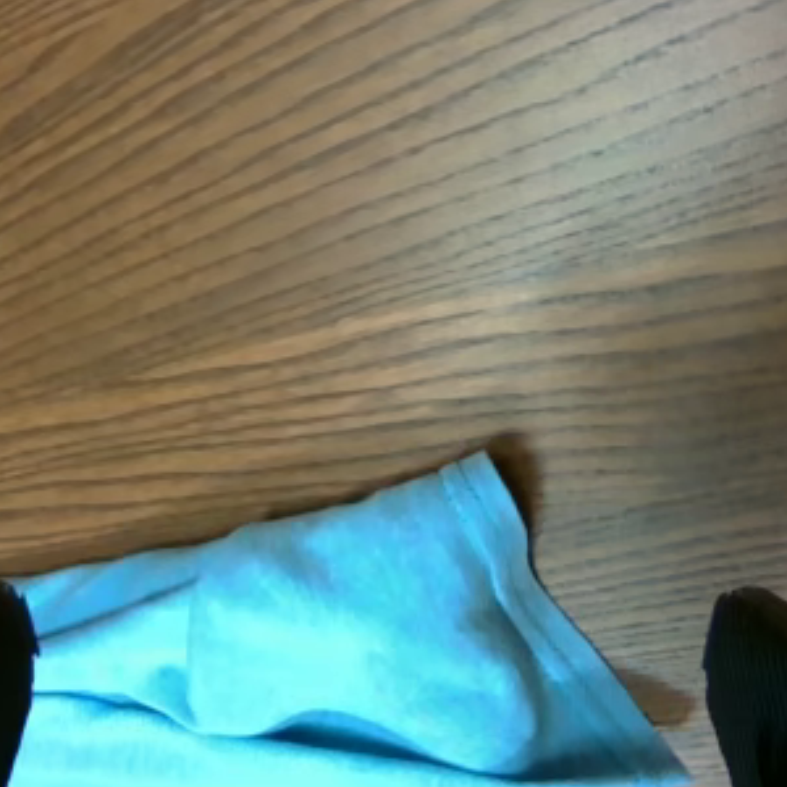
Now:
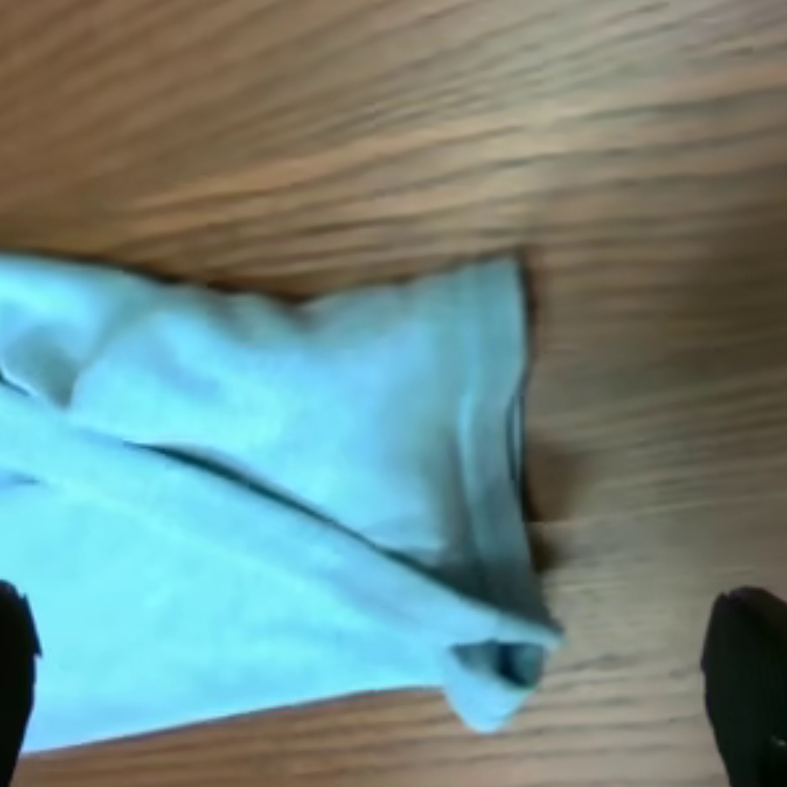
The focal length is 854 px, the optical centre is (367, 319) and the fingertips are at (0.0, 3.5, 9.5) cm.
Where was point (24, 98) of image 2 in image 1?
[55, 283]
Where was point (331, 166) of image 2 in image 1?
[321, 344]
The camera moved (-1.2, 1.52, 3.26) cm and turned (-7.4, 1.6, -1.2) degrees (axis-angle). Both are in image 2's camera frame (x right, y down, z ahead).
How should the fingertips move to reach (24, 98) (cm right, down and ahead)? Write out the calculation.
Match in image 1: (55, 283)
Lens distortion: small
Corrected for the turn = (55, 283) rotated by (7.4, -1.6, 1.2) degrees = (25, 163)
Disparity in y = 163 - 98 = 65 px
Pixels from centre = 163 - 319 = -156 px
Depth = (focal length · move down - pixels from centre · move ahead) / disparity = (854 · 1.52 - (-156) · 3.26) / 65 = (1298.08 - (-508.56)) / 65 = 1806.64 / 65 = 27.8 cm
Right of the camera = (x - centre x) · depth / focal length = (24 - 367) · 27.8 / 854 = -11.2 cm
Down from the camera = (y - centre y) · depth / focal length = (98 - 319) · 27.8 / 854 = -7.2 cm
From the fingertips = (right, down, depth) - fingertips = (-11.2, -7.2, 27.8) - (0.0, 3.5, 9.5) = (-11.2, -10.7, 18.3) cm
Would the fingertips close on that exact spot? no
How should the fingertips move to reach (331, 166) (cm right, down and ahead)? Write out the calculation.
Match in image 1: (321, 344)
Lens distortion: small
Corrected for the turn = (321, 344) rotated by (7.4, -1.6, 1.2) degrees = (297, 232)
Disparity in y = 232 - 166 = 66 px
Pixels from centre = 232 - 319 = -87 px
Depth = (focal length · move down - pixels from centre · move ahead) / disparity = (854 · 1.52 - (-87) · 3.26) / 66 = (1298.08 - (-283.62)) / 66 = 1581.7 / 66 = 24.0 cm
Right of the camera = (x - centre x) · depth / focal length = (331 - 367) · 24.0 / 854 = -1.0 cm
Down from the camera = (y - centre y) · depth / focal length = (166 - 319) · 24.0 / 854 = -4.3 cm
From the fingertips = (right, down, depth) - fingertips = (-1.0, -4.3, 24.0) - (0.0, 3.5, 9.5) = (-1.0, -7.8, 14.5) cm
Would the fingertips close on that exact spot? no
